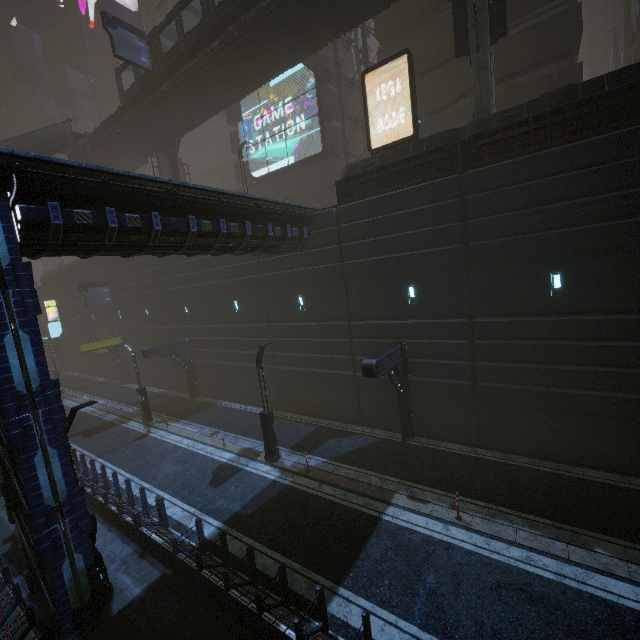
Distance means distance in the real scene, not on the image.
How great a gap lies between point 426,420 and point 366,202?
36.2ft

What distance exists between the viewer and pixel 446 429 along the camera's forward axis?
50.3 feet

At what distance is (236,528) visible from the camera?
450 inches

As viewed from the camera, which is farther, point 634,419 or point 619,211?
point 634,419

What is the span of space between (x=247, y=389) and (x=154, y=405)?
338 inches

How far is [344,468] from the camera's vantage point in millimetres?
14203

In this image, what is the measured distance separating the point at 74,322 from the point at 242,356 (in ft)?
101

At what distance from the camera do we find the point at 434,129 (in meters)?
22.8

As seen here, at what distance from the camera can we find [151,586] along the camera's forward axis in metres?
9.55

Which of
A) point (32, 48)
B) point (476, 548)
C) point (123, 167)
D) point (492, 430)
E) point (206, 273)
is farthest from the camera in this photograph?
point (32, 48)

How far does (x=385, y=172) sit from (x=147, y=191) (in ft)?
33.5

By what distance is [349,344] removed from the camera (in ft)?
57.0

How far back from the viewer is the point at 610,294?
36.6ft

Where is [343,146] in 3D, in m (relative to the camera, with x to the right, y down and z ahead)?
(2.02, -14.92, 27.52)

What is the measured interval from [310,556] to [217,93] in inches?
1158

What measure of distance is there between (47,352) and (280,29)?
172ft

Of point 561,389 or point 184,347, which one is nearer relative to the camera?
point 561,389

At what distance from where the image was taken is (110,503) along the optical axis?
12.6 meters

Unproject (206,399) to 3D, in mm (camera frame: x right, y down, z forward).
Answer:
(-9067, 6351, 25562)

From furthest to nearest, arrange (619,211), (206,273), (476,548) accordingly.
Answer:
(206,273), (619,211), (476,548)

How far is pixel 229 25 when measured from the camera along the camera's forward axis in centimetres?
1905

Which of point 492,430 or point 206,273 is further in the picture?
point 206,273

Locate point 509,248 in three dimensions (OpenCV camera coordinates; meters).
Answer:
(7.35, -2.77, 12.41)
